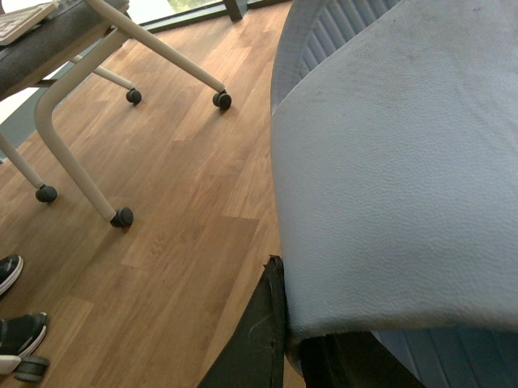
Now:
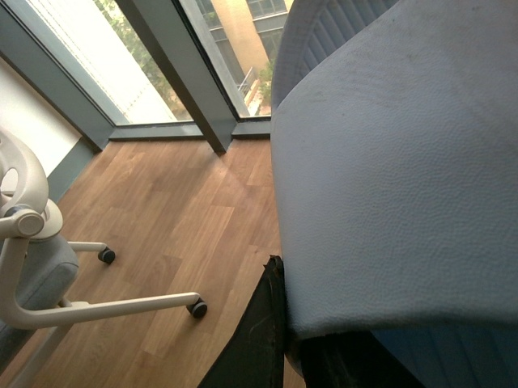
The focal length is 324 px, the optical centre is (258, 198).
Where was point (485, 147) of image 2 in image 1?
moved
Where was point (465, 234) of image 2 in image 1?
moved
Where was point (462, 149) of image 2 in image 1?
moved
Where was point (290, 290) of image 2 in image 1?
on the gripper
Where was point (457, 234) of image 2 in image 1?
moved
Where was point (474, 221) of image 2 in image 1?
moved
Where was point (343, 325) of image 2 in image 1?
on the gripper
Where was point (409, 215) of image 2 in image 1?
moved
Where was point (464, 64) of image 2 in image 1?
moved
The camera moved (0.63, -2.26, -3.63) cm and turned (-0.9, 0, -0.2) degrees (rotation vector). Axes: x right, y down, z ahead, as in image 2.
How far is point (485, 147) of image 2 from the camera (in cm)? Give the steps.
Same point in image 1: it moved, so can't triangulate
Estimated depth ~ 6.2 cm
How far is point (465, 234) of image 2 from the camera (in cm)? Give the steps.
Same point in image 1: it moved, so can't triangulate
Estimated depth ~ 6.0 cm
